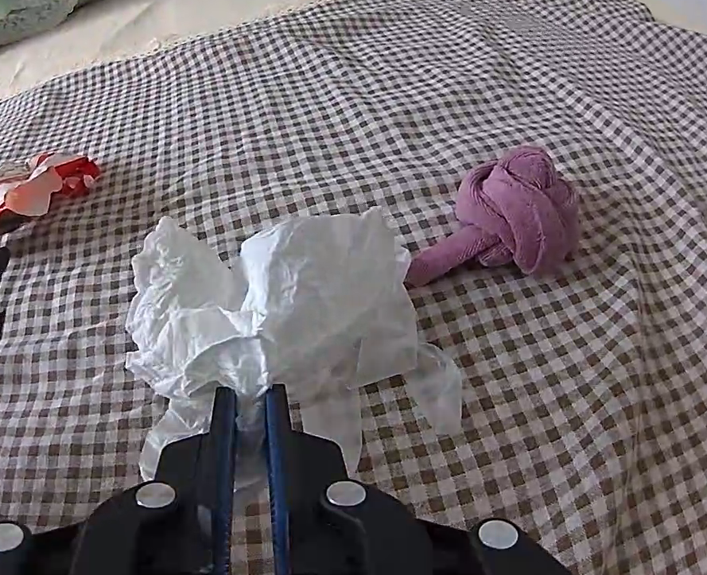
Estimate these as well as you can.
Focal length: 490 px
farthest of pixel (367, 153) and pixel (458, 270) = pixel (367, 153)
the wrapper near (33, 190) depth estimate = 0.30 m
camera distance pixel (371, 26) minus pixel (477, 356) = 0.28 m
pixel (104, 3) depth estimate = 0.83 m
measured depth of pixel (302, 60) = 0.47 m
point-to-point distance pixel (302, 60)–pixel (477, 356) = 0.37 m
camera-to-pixel (538, 367) distance = 0.24 m
the wrapper near (33, 190) / pixel (367, 153) distance = 0.26 m
